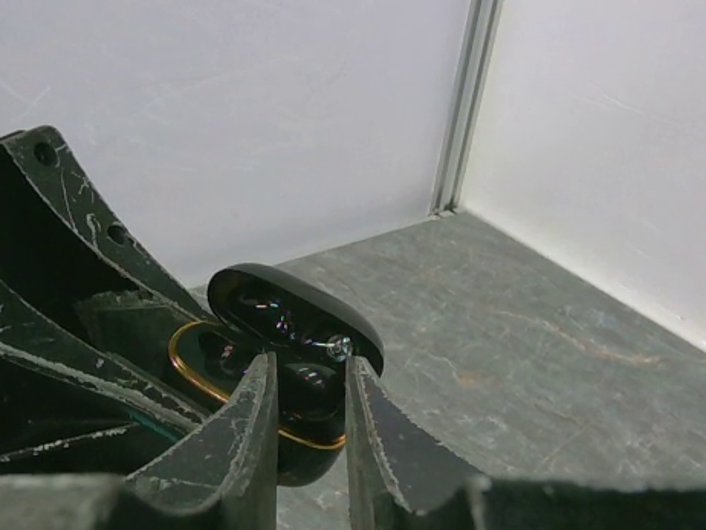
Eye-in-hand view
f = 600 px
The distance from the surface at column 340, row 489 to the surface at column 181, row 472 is 40.2 cm.
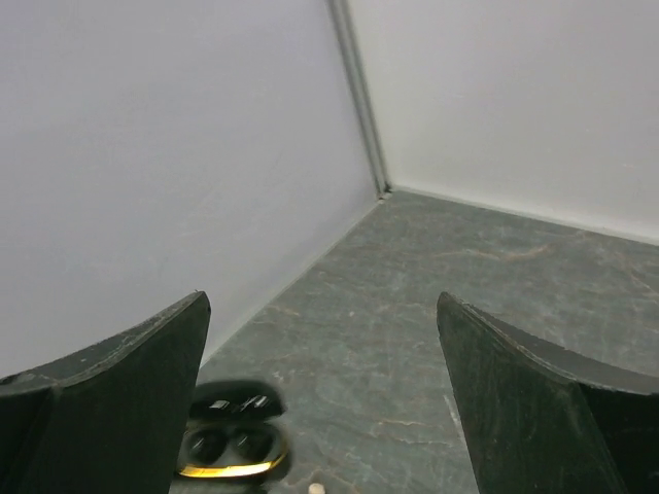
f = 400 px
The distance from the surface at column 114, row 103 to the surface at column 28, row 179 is 14.4 cm.
